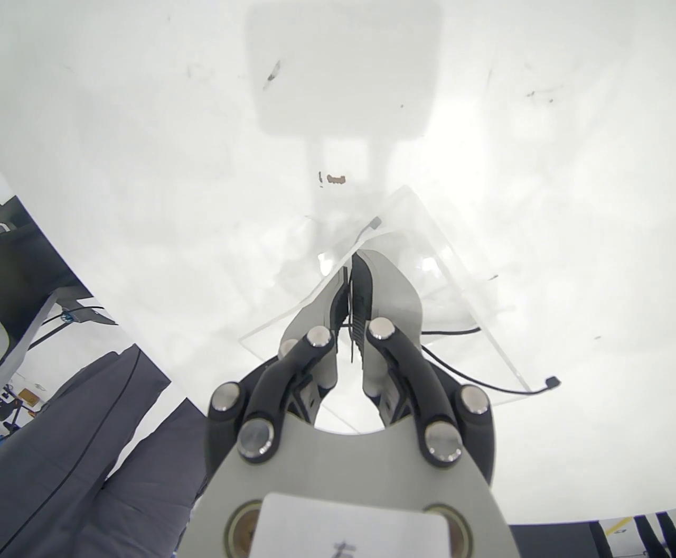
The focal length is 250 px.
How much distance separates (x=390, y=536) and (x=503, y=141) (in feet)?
0.379

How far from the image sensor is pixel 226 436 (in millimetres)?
61

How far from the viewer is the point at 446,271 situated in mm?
121

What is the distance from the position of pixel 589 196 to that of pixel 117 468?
91.4cm

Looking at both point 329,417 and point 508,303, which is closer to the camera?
point 508,303

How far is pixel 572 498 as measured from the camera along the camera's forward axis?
0.240m

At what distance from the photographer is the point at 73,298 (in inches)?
25.94

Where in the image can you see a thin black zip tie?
(375, 223)

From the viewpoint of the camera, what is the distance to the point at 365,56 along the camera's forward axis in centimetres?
8.2

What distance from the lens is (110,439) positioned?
510 mm

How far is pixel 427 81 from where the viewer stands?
8.4 centimetres

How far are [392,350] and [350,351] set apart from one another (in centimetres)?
8.1

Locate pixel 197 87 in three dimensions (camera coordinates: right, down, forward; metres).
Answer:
(-0.057, -0.069, 0.094)

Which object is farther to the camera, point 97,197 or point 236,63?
point 97,197

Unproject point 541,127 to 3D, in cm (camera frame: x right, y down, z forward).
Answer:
(6.9, -4.8, 8.5)

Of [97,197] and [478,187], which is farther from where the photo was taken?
[97,197]

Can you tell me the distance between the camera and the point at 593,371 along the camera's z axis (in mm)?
141

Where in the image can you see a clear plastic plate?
[465,296]

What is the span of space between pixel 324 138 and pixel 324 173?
13mm
